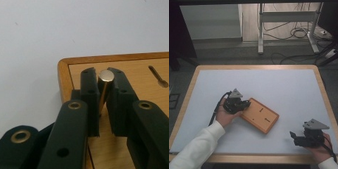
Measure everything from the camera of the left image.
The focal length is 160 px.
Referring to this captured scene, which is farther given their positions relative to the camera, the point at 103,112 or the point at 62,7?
the point at 62,7

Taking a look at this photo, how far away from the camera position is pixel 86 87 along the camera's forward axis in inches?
3.49

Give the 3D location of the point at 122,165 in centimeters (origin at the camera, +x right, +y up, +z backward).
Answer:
(2.1, -4.6, -8.9)

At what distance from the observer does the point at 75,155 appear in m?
0.050

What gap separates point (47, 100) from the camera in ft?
0.538

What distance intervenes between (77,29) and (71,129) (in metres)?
0.191

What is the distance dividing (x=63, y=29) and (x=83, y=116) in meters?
0.182

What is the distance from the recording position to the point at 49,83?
0.574 ft

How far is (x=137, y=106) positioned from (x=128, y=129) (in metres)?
0.015

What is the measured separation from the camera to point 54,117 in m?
0.155

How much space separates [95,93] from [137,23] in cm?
20.1

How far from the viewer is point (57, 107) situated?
0.527 ft

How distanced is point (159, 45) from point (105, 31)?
78 millimetres

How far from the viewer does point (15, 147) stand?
56 mm

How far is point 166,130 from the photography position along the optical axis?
60mm

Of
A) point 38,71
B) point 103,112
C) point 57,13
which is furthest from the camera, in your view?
point 57,13

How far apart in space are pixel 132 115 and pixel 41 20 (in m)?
0.209

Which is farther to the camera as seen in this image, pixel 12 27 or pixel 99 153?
pixel 12 27

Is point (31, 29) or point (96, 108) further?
point (31, 29)

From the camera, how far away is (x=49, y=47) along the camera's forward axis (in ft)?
0.670

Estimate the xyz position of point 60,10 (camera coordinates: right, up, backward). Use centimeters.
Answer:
(-3.6, 11.4, -24.8)

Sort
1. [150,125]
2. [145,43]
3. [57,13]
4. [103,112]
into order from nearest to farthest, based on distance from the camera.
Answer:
[150,125] < [103,112] < [145,43] < [57,13]

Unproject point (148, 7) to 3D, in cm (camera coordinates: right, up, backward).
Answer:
(10.8, 13.0, -26.6)
